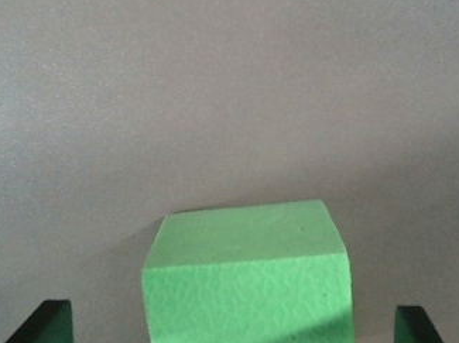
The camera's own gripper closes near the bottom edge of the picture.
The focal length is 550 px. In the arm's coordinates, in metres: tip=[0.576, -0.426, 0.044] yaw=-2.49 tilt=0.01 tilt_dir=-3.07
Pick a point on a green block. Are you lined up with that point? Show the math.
Green block: at (246, 285)
Spot straight below the gripper: (234, 332)
Offset right in the picture: about 0.004 m
Offset up in the picture: about 0.018 m
Picture right, in the arm's axes = (cos(yaw), sin(yaw)) = (cos(-2.49), sin(-2.49)) = (-0.795, -0.606)
Picture up, in the arm's axes = (-sin(yaw), cos(yaw)) = (0.606, -0.795)
Move = offset right * picture right + offset up * picture up = 0.004 * (-0.795, -0.606) + 0.018 * (0.606, -0.795) = (0.008, -0.017) m
New position = tip + move = (0.576, -0.426) + (0.008, -0.017) = (0.584, -0.443) m
Length of the move = sqrt(0.008^2 + (-0.017)^2) = 0.019 m
Lined up (within 0.02 m)? 0.019 < 0.02, so yes
